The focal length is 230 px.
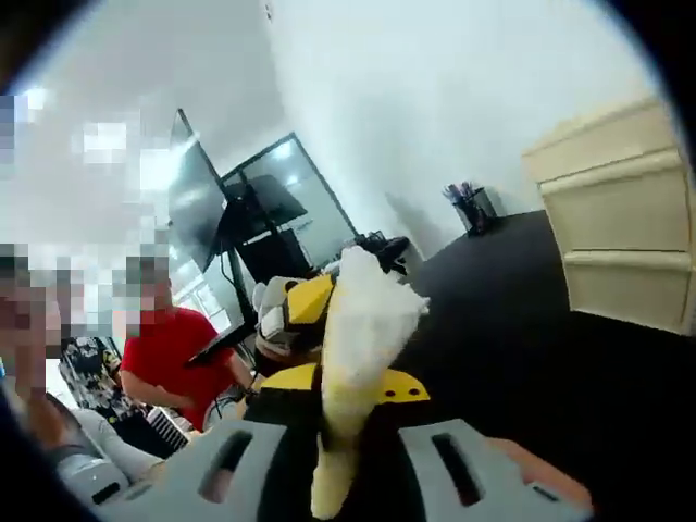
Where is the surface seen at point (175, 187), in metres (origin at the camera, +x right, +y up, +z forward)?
(-0.590, 0.252, 0.602)

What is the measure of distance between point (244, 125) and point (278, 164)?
2.167ft

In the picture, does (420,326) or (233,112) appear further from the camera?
(233,112)

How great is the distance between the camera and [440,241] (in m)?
0.92

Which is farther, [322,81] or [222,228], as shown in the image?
[322,81]

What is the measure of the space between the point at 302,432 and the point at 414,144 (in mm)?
785

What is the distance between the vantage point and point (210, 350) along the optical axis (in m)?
0.48

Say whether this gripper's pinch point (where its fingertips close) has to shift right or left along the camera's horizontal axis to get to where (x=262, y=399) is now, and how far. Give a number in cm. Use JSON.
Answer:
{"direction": "left", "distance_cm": 4.2}

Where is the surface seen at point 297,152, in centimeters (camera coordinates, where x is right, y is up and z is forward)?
(-54.7, 120.0, 231.8)

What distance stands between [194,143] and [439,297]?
62.3 cm

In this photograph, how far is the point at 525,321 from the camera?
168mm

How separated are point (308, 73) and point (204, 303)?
2588 millimetres

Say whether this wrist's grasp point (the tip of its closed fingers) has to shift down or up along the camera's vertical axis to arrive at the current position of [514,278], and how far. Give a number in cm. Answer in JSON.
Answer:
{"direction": "up", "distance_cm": 3.1}

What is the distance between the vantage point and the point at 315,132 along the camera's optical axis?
1.57m

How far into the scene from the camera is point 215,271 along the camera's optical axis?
2.36m

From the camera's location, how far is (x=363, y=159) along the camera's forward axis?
1136 millimetres

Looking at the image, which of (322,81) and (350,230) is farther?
(350,230)

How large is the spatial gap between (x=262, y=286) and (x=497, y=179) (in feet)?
1.78

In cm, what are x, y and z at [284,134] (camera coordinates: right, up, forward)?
(-71.2, 144.5, 227.8)

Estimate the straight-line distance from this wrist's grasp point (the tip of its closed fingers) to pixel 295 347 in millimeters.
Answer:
101

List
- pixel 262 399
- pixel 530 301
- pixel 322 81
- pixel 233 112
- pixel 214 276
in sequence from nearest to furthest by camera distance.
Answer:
pixel 262 399, pixel 530 301, pixel 322 81, pixel 233 112, pixel 214 276

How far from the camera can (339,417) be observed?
0.07 metres

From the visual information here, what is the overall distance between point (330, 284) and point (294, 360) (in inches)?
4.30

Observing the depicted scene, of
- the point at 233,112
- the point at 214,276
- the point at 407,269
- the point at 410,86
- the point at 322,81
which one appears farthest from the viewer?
the point at 214,276

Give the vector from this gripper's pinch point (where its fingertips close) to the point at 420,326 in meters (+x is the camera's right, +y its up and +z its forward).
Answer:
(0.092, -0.037, 0.173)

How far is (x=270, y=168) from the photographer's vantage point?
2.35 meters

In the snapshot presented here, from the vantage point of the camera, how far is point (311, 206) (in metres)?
2.42
